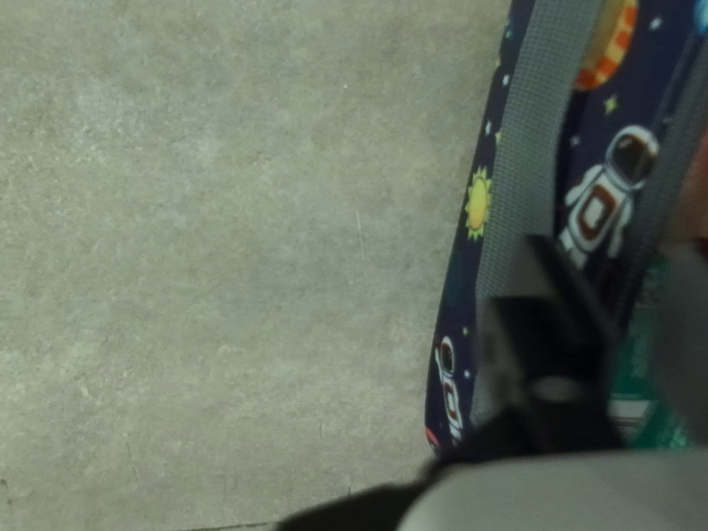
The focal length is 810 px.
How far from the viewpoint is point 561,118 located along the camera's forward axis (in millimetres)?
184

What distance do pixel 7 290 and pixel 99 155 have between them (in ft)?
0.158

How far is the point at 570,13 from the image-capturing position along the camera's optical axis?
0.593ft

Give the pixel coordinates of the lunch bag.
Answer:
(602, 82)

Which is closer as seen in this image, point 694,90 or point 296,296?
point 694,90

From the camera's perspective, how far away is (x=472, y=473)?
3.34 inches

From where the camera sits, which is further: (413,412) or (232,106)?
(413,412)

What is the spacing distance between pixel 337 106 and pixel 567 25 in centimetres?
7.2

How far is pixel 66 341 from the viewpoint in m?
0.236

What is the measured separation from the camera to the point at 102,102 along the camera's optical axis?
211mm

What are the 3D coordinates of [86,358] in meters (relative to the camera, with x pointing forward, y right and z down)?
(0.240, -0.082, 0.028)

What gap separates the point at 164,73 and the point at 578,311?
0.432 ft

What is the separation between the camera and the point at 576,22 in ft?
0.591

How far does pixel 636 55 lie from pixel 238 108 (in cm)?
10.4

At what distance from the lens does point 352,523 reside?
0.343ft

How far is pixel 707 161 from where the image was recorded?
0.600 ft

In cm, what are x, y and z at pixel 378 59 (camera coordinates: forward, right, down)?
(23.0, 0.7, -5.8)

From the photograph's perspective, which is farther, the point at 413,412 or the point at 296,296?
the point at 413,412
